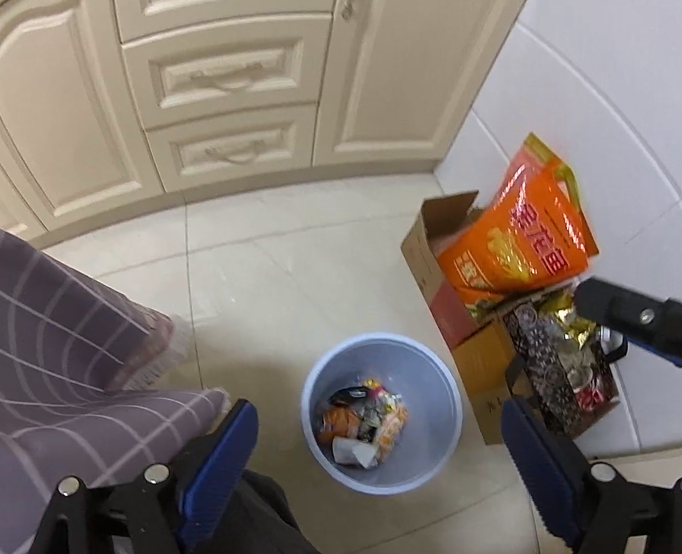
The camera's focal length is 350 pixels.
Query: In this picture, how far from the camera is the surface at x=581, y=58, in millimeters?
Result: 443 mm
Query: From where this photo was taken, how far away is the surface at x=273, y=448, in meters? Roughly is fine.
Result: 0.66 m
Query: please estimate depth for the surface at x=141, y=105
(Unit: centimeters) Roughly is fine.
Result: 57 cm
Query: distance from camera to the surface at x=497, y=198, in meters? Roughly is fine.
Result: 0.68 m
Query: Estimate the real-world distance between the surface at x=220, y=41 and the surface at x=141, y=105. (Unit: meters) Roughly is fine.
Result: 0.21 m
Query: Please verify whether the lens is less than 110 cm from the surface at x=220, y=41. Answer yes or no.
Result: Yes
